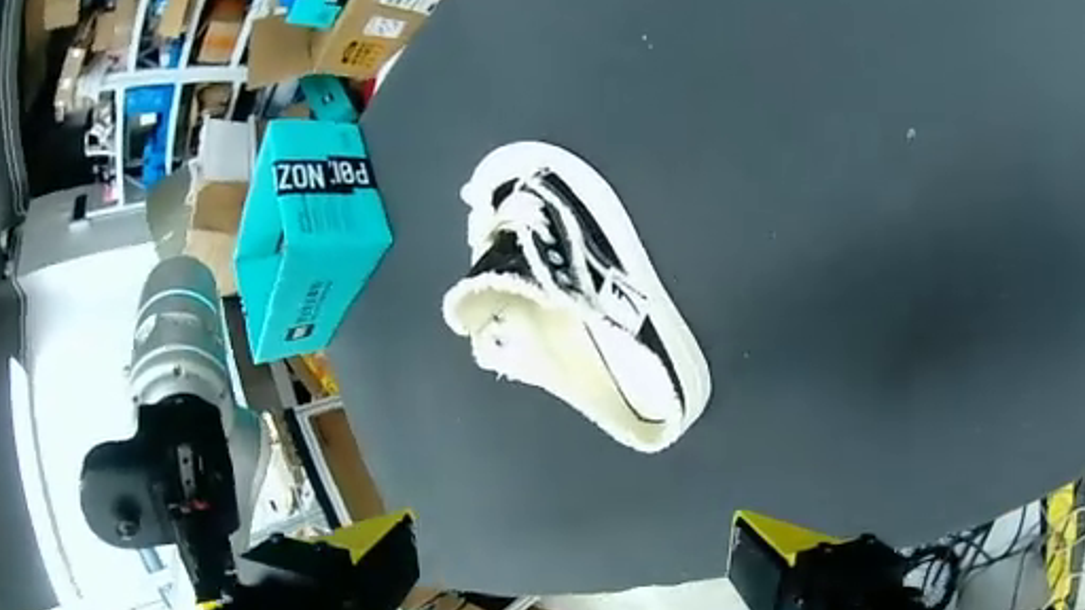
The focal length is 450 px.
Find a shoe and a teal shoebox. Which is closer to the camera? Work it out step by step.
Shoe: pixel (568, 331), depth: about 33.6 cm
Teal shoebox: pixel (314, 236), depth: about 44.4 cm
Depths: 33.6 < 44.4
Closer to the camera: shoe
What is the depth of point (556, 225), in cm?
28.9
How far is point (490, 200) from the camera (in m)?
0.310
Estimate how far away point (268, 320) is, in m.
0.530
